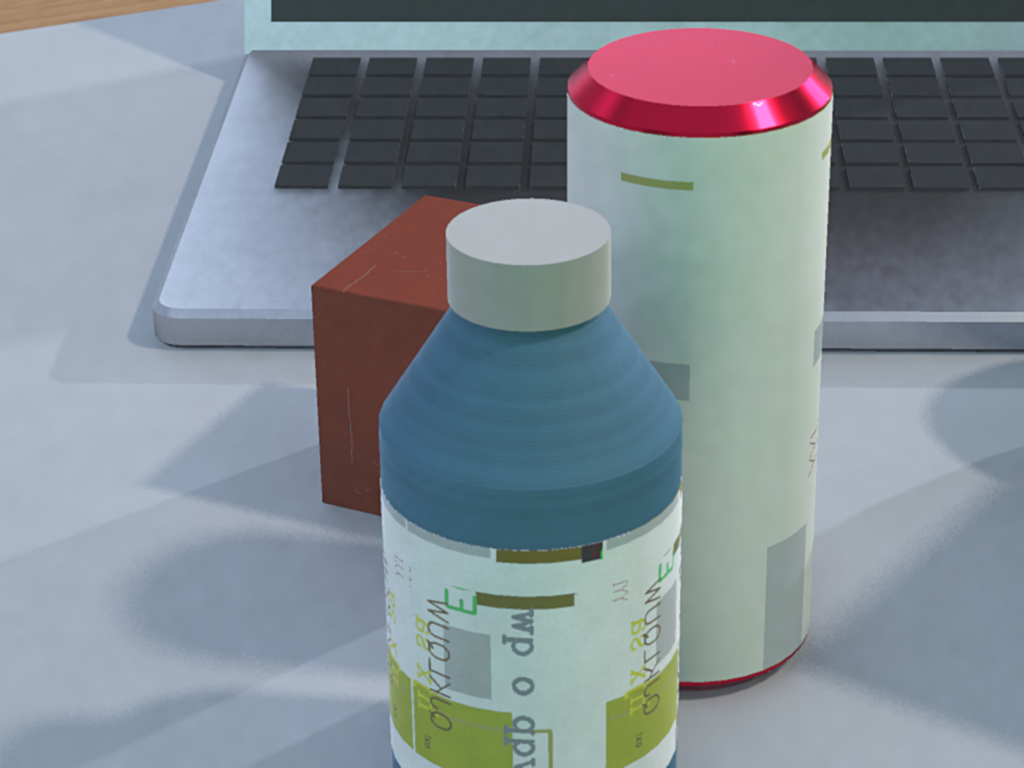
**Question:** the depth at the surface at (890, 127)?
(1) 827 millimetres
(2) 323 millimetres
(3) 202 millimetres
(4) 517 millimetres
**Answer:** 1

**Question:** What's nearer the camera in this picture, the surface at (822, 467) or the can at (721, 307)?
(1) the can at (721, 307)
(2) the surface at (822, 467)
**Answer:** 1

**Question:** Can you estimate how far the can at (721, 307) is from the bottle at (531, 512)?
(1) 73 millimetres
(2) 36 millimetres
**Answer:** 1

